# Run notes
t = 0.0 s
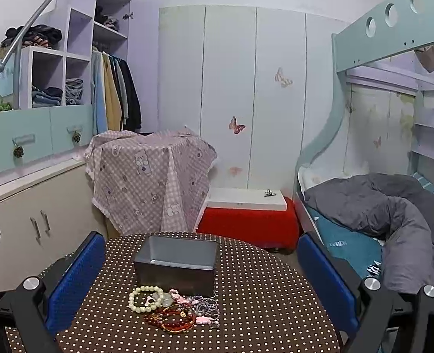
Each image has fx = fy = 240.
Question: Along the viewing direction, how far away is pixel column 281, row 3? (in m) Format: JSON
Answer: {"result_m": 1.48}

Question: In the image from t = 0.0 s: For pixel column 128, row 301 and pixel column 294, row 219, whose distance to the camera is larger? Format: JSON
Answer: {"result": "pixel column 294, row 219"}

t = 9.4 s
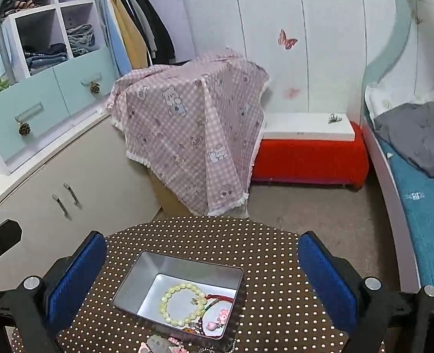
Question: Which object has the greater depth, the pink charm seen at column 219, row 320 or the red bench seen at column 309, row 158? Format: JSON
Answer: {"result": "red bench"}

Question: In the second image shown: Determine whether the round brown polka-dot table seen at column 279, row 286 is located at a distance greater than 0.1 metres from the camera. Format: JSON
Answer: {"result": true}

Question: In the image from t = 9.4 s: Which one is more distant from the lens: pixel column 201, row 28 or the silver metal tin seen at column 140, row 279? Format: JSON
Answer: {"result": "pixel column 201, row 28"}

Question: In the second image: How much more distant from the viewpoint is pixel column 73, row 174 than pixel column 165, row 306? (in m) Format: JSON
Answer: {"result_m": 0.53}

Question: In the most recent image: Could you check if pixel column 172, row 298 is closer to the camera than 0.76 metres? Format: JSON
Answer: {"result": true}

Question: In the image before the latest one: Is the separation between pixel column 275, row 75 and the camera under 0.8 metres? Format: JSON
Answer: {"result": false}

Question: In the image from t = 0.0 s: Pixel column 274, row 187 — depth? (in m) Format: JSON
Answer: {"result_m": 1.88}

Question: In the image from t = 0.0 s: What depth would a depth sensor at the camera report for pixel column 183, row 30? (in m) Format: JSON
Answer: {"result_m": 1.61}

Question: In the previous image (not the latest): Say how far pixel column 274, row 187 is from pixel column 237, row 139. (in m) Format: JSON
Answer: {"result_m": 0.48}

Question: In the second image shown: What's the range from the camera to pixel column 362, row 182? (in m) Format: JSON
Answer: {"result_m": 1.29}

